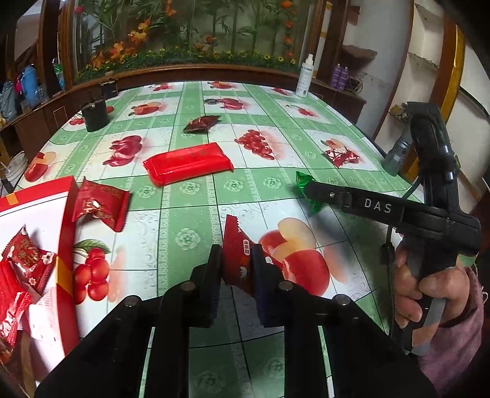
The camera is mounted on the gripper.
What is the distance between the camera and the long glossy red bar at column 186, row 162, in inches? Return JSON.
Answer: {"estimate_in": 8.7}
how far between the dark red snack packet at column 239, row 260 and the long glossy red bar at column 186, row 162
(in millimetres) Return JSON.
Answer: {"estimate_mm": 153}
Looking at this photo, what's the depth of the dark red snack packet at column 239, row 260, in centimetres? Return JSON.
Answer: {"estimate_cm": 10.7}
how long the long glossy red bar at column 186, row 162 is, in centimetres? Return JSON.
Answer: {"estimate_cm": 10.1}
